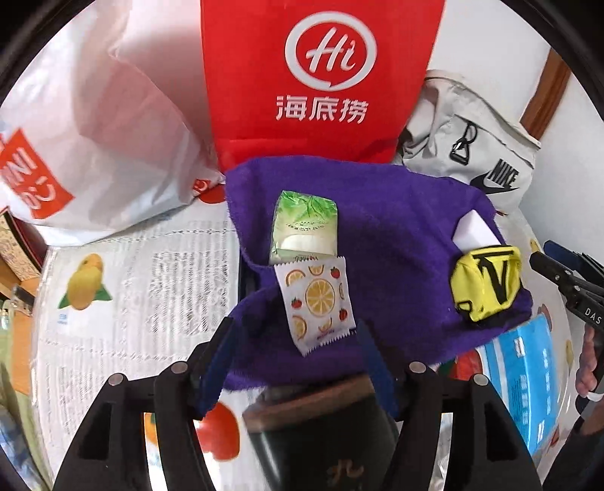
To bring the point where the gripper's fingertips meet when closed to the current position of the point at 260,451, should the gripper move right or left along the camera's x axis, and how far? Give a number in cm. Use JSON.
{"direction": "left", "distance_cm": 1.9}

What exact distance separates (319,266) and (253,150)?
153 millimetres

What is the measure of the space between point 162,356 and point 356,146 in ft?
0.95

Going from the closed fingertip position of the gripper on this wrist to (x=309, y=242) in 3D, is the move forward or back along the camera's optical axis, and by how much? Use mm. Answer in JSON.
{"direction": "forward", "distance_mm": 56}

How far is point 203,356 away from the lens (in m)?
0.08

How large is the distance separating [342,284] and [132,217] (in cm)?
20.7

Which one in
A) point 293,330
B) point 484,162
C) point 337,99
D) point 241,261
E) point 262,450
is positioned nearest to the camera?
point 262,450

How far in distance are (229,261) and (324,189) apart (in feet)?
0.40

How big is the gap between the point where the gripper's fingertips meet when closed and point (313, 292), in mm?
34

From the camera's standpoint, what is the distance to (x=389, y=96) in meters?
0.19

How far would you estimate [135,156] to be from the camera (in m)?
0.14

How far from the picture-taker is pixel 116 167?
0.13 m

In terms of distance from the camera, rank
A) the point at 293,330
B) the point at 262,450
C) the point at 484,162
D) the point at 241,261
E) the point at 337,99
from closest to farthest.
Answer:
the point at 262,450 < the point at 293,330 < the point at 241,261 < the point at 337,99 < the point at 484,162

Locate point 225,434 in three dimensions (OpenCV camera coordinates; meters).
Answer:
(-0.054, 0.128, 0.132)

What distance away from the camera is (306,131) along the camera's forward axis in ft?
0.72

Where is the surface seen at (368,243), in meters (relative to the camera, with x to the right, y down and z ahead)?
(0.070, -0.018, 0.223)

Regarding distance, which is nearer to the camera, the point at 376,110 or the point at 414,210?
the point at 376,110

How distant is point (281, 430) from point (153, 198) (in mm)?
215

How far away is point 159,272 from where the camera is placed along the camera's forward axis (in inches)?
7.45

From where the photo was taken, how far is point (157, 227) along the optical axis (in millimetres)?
213

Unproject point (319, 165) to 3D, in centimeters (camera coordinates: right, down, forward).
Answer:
(2.3, -10.3, 23.1)

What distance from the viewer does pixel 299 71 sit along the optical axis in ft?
0.52

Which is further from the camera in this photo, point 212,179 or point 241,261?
point 212,179

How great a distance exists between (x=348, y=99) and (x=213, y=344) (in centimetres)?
23.9

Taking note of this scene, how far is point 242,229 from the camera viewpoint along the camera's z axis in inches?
6.94

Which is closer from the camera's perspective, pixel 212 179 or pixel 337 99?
pixel 337 99

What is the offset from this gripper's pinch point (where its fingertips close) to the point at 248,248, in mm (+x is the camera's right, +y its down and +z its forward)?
(-37, -45, 40)
